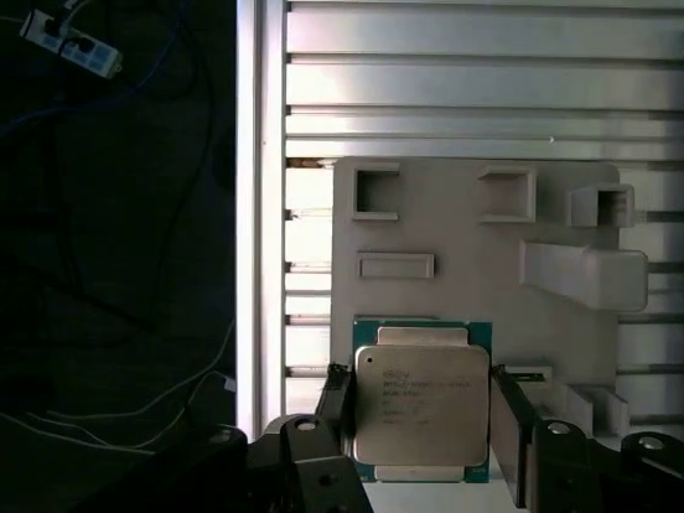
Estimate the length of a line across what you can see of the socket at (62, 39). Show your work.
True size: about 24.9 cm
Edge pixels: (25, 21), (119, 68)
Size in the image = sqrt((119 - 25)^2 + (68 - 21)^2) = 105 px
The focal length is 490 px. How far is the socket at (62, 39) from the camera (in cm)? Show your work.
Distance = focal length * true size / size in the image = 490 * 24.9 / 105 = 116.2 cm
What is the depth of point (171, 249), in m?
1.19
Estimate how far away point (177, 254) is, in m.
1.19
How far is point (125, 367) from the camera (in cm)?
119.0
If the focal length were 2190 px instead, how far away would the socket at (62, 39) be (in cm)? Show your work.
Distance = focal length * true size / size in the image = 2190 * 24.9 / 105 = 519.3 cm
